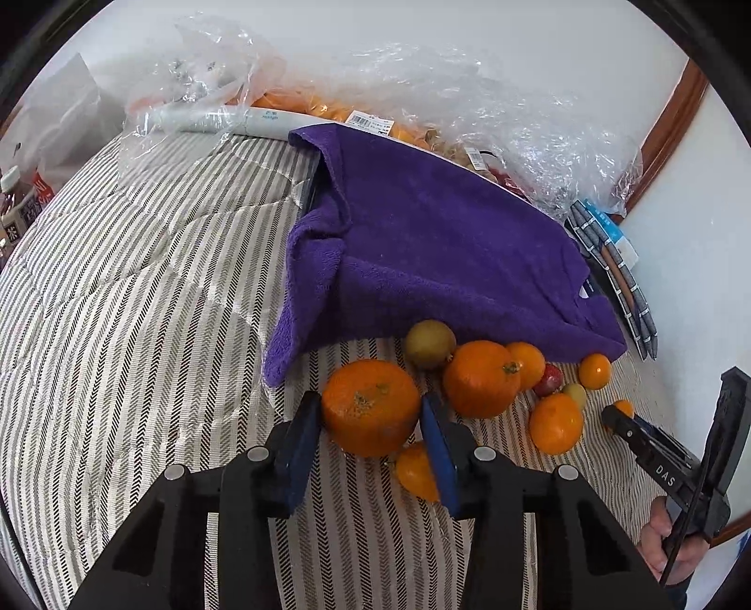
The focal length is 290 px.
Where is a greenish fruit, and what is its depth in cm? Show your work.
Pixel: (430, 343)
Opposite edges: (413, 367), (444, 324)
Span in pixels = sqrt((444 - 413)^2 + (367 - 324)^2) = 53 px
Real span ≈ 2.8 cm
Depth = focal length * real span / span in pixels = 290 * 2.8 / 53 = 15.3 cm
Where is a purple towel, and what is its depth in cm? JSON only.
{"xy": [446, 244], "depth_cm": 22.3}
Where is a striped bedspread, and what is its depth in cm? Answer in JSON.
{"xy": [140, 328], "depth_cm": 11.0}
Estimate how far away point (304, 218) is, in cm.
13.1
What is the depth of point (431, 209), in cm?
24.6
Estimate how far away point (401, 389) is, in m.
0.111
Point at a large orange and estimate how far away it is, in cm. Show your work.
Pixel: (370, 406)
Opposite edges: (321, 401), (418, 415)
Span in pixels = sqrt((418 - 321)^2 + (415 - 401)^2) = 98 px
Real span ≈ 3.8 cm
Depth = focal length * real span / span in pixels = 290 * 3.8 / 98 = 11.2 cm
